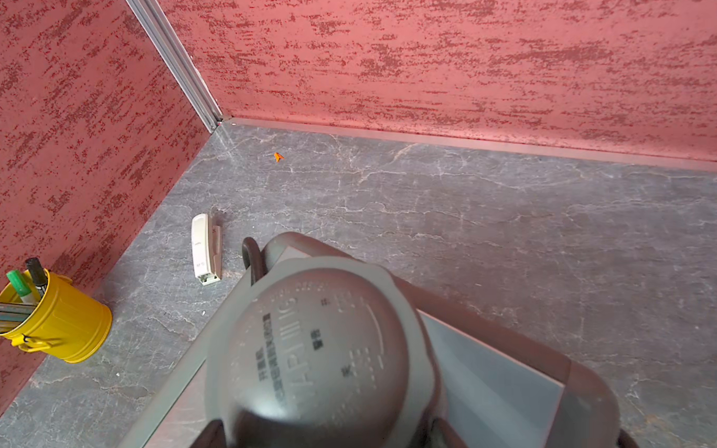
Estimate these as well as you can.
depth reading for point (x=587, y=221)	465 mm
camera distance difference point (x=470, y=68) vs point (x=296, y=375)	426 mm
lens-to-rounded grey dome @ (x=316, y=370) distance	87 mm
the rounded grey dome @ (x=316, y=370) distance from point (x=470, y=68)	510 mm
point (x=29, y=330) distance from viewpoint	413 mm
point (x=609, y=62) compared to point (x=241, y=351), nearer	point (x=241, y=351)
